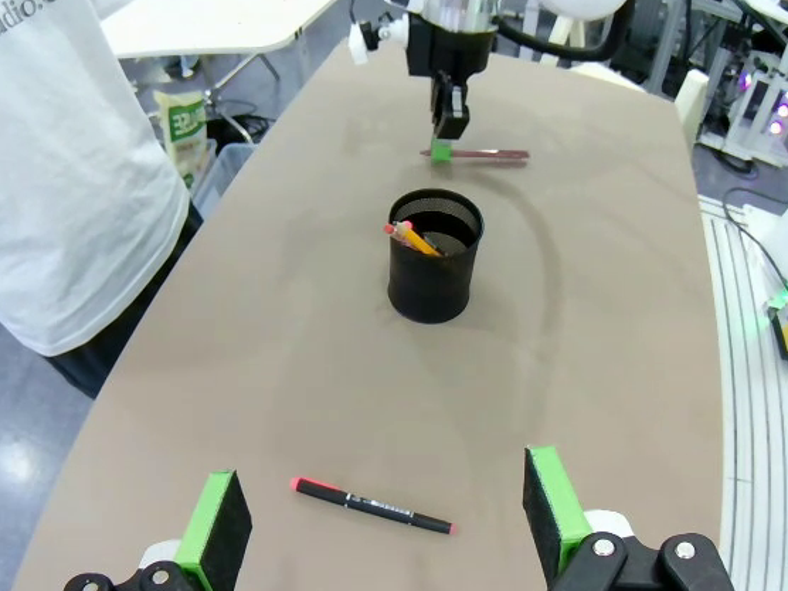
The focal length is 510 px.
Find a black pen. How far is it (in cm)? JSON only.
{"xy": [374, 505], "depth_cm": 39.3}
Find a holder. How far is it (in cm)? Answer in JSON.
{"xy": [434, 255], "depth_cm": 41.6}
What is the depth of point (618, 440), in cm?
42.4
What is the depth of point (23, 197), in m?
0.447
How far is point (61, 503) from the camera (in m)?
0.400
